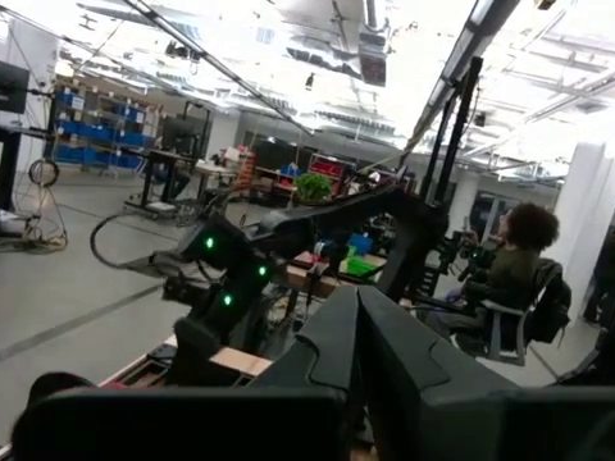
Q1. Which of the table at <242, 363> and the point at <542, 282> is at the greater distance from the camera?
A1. point at <542, 282>

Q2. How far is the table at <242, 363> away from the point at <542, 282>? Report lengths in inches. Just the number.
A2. 95.8

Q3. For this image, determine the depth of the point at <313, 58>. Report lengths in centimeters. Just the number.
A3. 521.6

